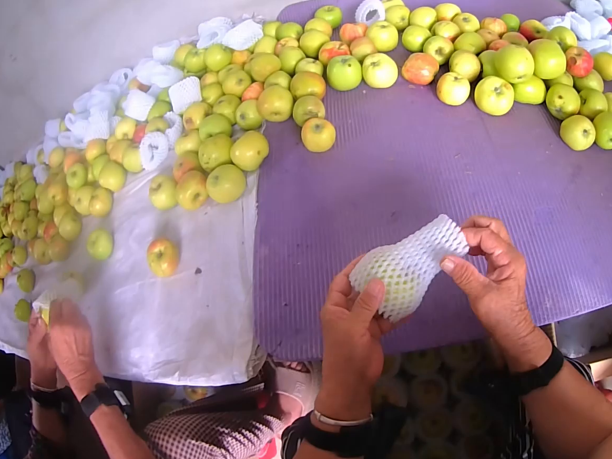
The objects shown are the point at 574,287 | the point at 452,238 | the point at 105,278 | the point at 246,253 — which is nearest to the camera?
the point at 452,238

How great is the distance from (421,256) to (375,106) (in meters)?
0.333

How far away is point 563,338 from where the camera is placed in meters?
0.541

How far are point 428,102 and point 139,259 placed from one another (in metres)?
0.593

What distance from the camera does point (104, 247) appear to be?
0.564 m

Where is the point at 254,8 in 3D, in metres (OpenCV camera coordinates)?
(-0.165, -0.563, 0.689)

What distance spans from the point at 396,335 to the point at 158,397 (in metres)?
0.657

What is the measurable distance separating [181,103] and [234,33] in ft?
0.635

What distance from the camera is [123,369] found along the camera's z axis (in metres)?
0.470

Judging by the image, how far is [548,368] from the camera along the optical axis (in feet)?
0.730

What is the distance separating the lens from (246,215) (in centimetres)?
51.5

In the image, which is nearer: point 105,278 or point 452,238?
point 452,238

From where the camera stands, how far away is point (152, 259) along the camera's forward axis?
48.6cm

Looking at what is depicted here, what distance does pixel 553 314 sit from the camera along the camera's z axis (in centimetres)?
31.2

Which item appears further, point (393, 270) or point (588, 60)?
point (588, 60)

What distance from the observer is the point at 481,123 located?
45.7cm

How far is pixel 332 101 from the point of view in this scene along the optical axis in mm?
561

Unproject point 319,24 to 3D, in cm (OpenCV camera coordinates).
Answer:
(0.8, -46.1, 62.3)

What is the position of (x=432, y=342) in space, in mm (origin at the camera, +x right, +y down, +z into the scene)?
(147, 137, 348)

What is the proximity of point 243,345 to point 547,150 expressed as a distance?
21.76 inches

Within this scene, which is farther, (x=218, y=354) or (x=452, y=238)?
(x=218, y=354)

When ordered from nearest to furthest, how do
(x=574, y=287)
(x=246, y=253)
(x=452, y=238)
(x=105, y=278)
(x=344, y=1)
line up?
(x=452, y=238) → (x=574, y=287) → (x=246, y=253) → (x=105, y=278) → (x=344, y=1)

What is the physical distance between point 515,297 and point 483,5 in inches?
28.57
